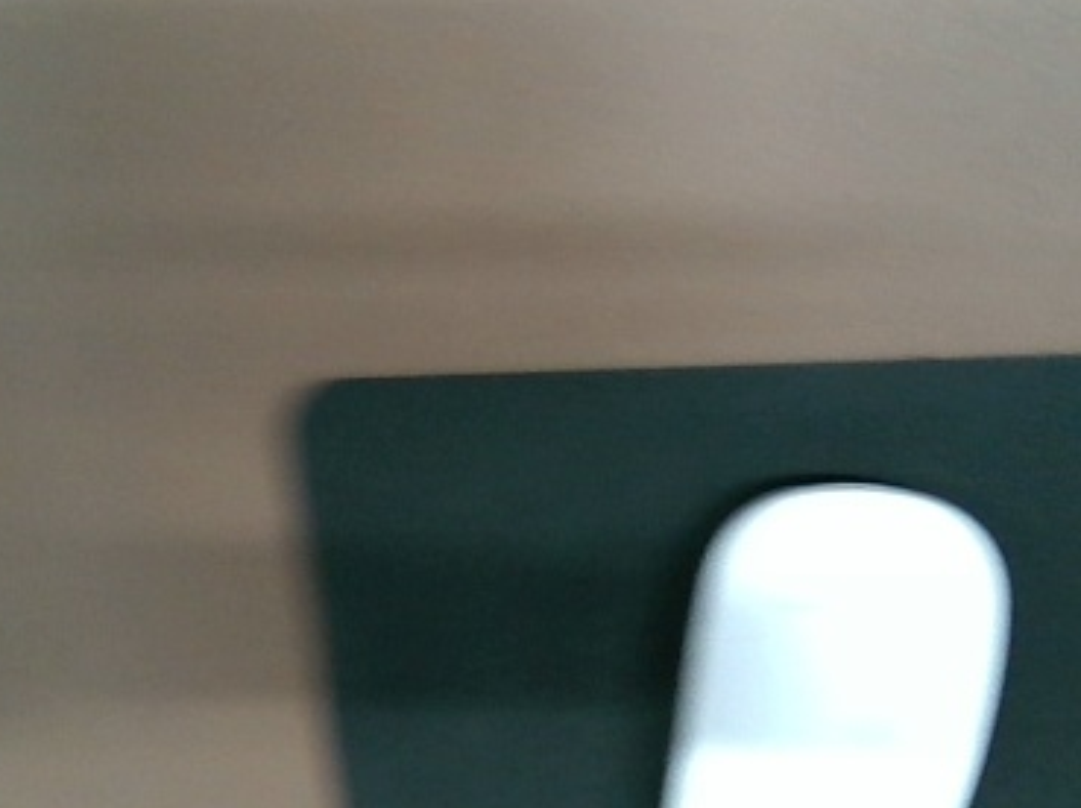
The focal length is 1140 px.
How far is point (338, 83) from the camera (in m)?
0.189
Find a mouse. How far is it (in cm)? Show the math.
Position in the image: (833, 709)
Edges: (678, 695), (988, 743)
Apparent size = √((988 − 678)² + (743 − 695)²) = 314 px
Actual size ≈ 6.6 cm
Depth = focal length × actual size / apparent size = 1140 × 6.6 / 314 = 24.0 cm
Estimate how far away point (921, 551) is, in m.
0.220
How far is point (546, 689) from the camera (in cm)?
24.3
